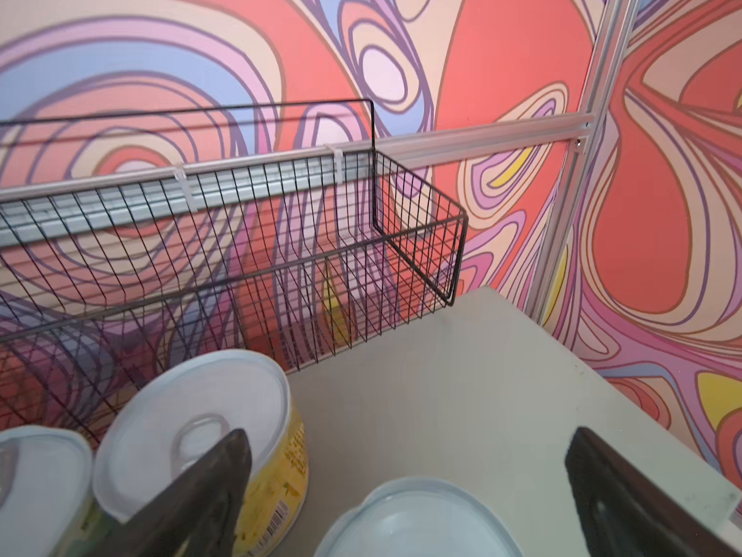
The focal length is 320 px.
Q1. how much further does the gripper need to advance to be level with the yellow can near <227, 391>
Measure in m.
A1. 0.05 metres from the fingertips.

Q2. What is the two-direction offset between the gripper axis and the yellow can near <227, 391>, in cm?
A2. The in-plane displacement from the gripper axis to the yellow can near <227, 391> amounts to 9 centimetres left and 3 centimetres down.

